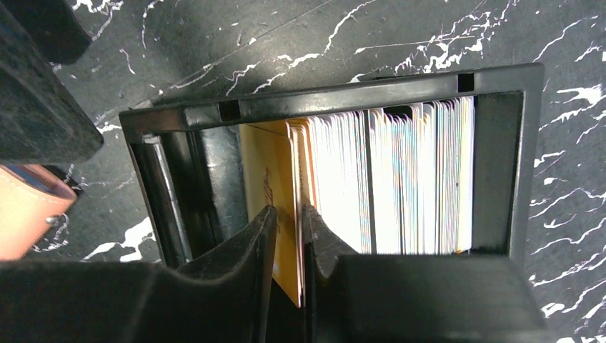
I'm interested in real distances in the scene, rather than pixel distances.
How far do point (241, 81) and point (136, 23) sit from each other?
0.202 feet

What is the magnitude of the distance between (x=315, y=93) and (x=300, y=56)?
0.259ft

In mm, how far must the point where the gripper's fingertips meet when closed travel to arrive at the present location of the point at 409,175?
66

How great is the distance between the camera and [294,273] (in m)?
0.149

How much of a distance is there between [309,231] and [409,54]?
0.459 feet

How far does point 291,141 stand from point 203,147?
76 mm

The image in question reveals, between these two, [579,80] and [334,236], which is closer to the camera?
[334,236]

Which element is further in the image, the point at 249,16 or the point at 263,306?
the point at 249,16

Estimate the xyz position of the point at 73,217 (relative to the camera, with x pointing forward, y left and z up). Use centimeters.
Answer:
(18.6, 13.9, -2.6)

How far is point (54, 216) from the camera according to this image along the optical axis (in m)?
0.172

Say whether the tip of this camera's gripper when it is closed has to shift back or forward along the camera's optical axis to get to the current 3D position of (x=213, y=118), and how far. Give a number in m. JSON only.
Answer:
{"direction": "back", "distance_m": 0.041}

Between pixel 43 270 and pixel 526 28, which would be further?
pixel 526 28

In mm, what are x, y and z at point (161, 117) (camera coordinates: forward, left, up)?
(117, 54, 22)

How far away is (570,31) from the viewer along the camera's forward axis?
20.1 cm

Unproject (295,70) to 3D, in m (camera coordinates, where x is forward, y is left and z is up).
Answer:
(0.182, 0.005, 0.061)

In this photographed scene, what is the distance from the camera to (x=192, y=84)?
17.6 centimetres

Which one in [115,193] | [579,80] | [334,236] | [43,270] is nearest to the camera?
[43,270]

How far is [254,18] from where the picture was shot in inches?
6.75

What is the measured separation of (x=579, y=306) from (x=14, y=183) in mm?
422

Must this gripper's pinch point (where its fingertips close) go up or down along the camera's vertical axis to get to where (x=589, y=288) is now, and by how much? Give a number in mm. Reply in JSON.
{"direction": "down", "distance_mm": 81}

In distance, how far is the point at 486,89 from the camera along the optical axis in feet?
0.430

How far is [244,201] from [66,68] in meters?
0.121

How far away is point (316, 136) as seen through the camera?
0.446ft

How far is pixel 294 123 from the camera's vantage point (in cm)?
13.1

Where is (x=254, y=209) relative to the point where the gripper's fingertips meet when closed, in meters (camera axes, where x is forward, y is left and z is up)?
(0.037, 0.021, -0.003)

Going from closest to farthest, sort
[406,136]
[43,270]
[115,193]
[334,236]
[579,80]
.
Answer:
1. [43,270]
2. [334,236]
3. [406,136]
4. [115,193]
5. [579,80]

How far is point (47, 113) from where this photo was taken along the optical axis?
0.070 metres
